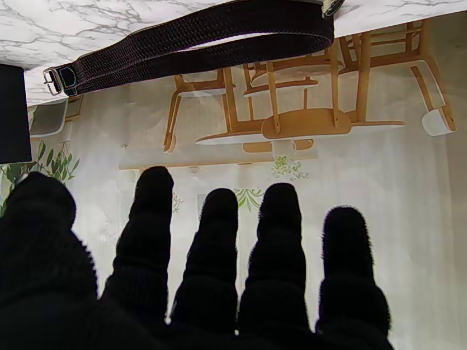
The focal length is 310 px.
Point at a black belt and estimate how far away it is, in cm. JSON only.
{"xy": [157, 52], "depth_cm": 36.3}
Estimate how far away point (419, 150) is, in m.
0.578
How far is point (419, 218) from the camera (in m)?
0.569
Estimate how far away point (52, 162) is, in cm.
94.6
